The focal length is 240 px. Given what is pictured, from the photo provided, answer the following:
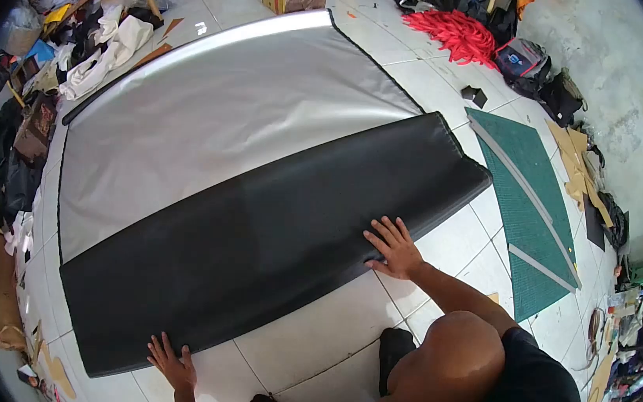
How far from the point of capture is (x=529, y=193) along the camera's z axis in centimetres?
75.3

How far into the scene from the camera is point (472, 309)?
1.106 ft

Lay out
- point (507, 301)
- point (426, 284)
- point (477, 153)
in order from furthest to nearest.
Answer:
point (477, 153) > point (507, 301) > point (426, 284)

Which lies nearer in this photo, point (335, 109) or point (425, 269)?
point (425, 269)

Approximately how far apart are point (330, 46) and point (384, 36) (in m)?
0.375

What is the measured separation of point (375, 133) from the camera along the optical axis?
2.350 feet

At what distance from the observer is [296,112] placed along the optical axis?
0.735m

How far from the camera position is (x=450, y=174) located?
2.156 feet

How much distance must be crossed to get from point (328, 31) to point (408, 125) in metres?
0.653

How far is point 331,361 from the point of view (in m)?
0.498

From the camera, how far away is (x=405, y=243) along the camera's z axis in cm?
54.3

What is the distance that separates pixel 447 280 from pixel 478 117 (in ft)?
2.662

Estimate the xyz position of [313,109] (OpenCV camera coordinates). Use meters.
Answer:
(-0.028, -0.297, 0.747)

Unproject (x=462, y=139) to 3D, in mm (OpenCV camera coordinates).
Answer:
(526, -234, 771)

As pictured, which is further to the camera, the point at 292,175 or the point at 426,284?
the point at 292,175

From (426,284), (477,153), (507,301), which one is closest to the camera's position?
(426,284)

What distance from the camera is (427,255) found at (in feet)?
2.041

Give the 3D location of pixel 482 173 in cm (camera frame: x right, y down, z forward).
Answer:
(53.3, -9.4, 66.8)

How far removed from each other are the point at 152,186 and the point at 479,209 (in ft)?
3.436

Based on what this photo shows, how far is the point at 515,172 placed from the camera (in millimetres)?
772

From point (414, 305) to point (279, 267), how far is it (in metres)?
0.364

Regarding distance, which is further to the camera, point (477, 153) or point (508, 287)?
point (477, 153)

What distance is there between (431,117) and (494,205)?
1.308 feet
